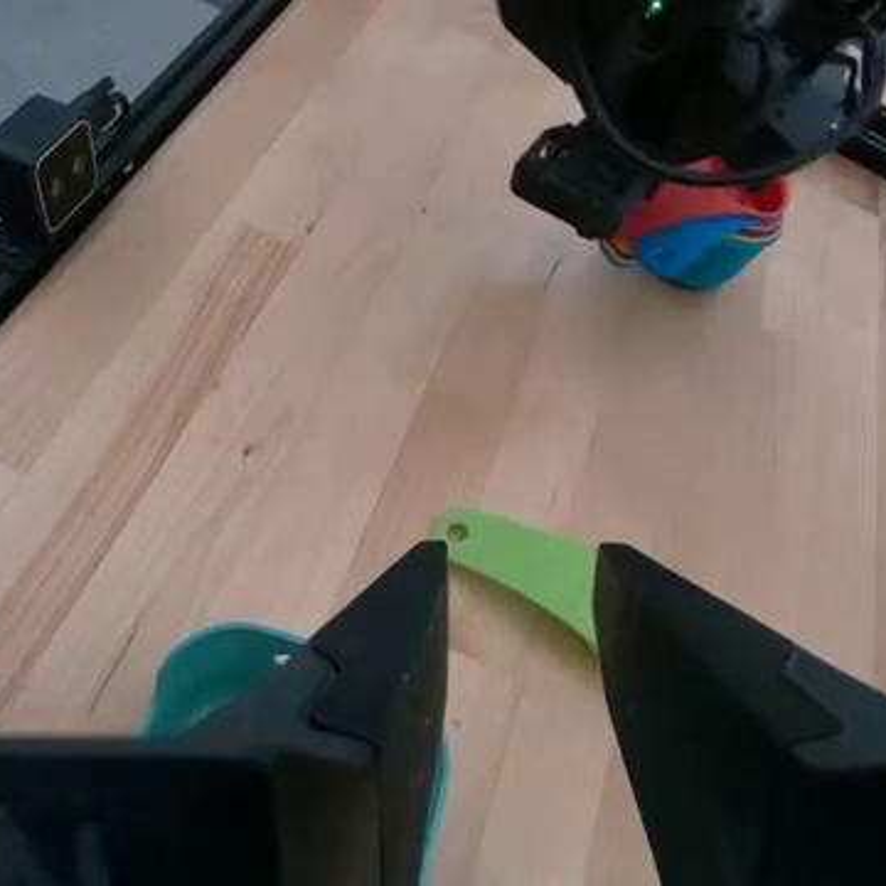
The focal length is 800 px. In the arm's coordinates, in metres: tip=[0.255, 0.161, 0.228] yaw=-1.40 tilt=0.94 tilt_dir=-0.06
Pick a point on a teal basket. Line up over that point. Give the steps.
Teal basket: pixel (225, 663)
Spot straight below the gripper: (277, 800)
Offset right in the picture: about -0.029 m
Offset up in the picture: about 0.040 m
Picture right, in the arm's axes = (cos(yaw), sin(yaw)) = (cos(-1.40), sin(-1.40)) = (0.170, -0.985)
Picture up, in the arm's axes = (-sin(yaw), cos(yaw)) = (0.985, 0.170)
Move = offset right * picture right + offset up * picture up = -0.029 * (0.170, -0.985) + 0.040 * (0.985, 0.170) = (0.034, 0.035) m
Goal = tip + move = (0.255, 0.161) + (0.034, 0.035) = (0.289, 0.196) m
Length of the move = sqrt(0.034^2 + 0.035^2) = 0.049 m
Lined up to begin with (within 0.02 m)? 0.049 >= 0.02, so no
